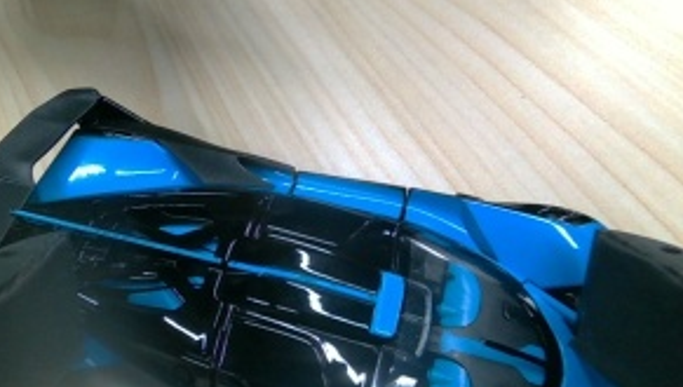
Estimate depth: the toy car at column 313, row 338. Measure in centimeters. Round it. Answer: ~8 cm.
For the log: distance between the toy car at column 313, row 338 and the surface at column 559, row 123? Measure in centimeters. Round it. Answer: ~11 cm.
The surface at column 102, row 24 — depth? Measure in centimeters. Round it. Answer: ~18 cm.
